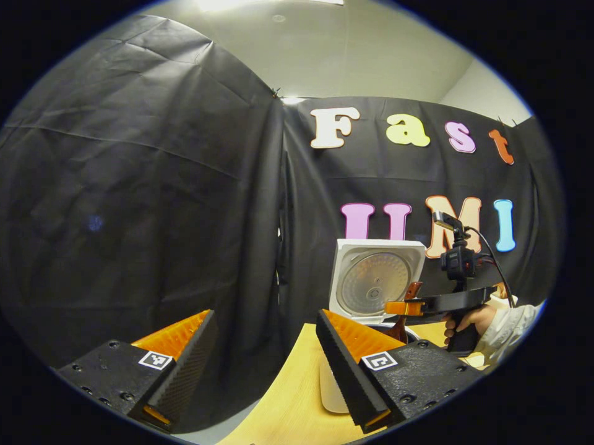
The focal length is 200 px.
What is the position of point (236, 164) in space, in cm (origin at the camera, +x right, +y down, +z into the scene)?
(-19.3, -21.7, 60.2)

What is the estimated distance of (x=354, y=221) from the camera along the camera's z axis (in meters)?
0.862

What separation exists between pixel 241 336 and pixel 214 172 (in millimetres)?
697

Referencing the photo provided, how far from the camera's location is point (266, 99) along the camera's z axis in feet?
2.700

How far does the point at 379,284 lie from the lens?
44.1 centimetres

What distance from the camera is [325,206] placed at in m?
0.904

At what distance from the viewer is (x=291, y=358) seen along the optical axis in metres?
0.444

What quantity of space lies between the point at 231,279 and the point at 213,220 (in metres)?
0.227

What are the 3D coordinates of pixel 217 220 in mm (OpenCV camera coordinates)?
(-218, -5, 514)

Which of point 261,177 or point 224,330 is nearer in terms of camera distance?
point 224,330

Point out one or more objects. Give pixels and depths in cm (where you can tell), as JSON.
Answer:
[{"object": "spoon", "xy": [413, 288]}, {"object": "lid", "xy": [377, 282], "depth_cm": 44.0}]

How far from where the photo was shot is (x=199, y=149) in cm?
42.6

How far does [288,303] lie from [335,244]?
0.373 meters

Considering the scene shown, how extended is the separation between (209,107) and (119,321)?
2.112 ft

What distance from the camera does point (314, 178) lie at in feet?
3.045

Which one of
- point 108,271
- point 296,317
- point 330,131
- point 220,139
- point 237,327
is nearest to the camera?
point 108,271

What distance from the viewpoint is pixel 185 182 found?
0.391 m
